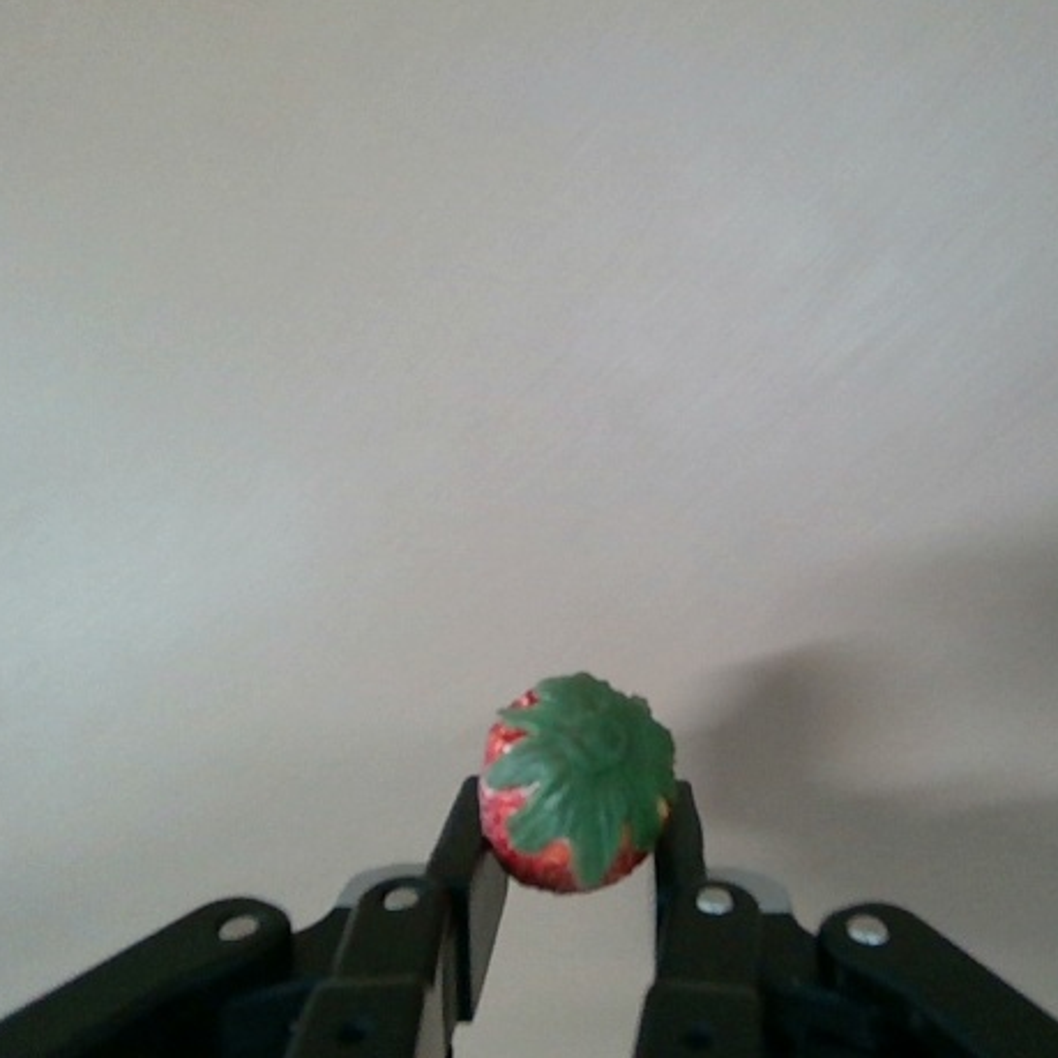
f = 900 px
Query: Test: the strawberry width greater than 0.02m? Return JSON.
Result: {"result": true}
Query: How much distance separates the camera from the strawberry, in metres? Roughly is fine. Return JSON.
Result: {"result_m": 0.14}
